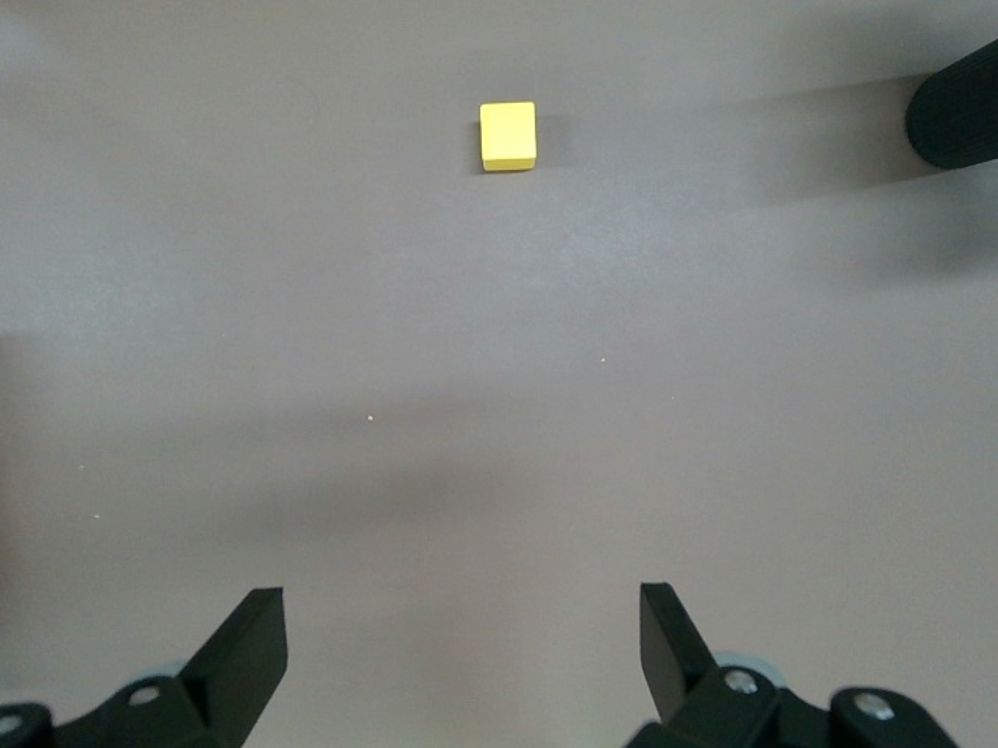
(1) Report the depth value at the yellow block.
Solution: The distance from the camera to the yellow block is 21.4 in.
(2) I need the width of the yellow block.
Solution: The true width of the yellow block is 1.9 in.
